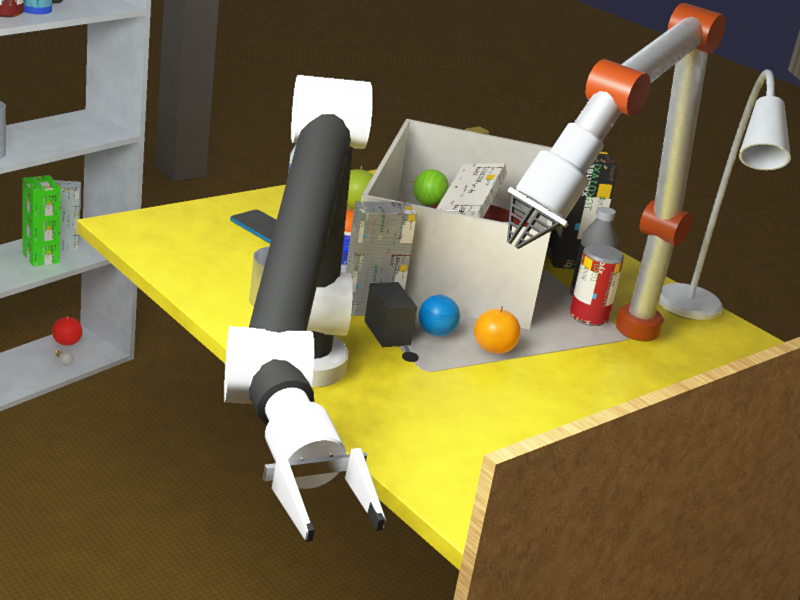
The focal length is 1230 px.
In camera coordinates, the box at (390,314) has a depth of 6 ft.
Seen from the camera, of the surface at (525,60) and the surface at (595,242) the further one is the surface at (525,60).
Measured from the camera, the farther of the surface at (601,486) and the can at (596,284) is the can at (596,284).
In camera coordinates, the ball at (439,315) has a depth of 6 ft.
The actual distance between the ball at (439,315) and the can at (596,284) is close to 1 ft.
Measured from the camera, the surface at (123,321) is 10 ft away.
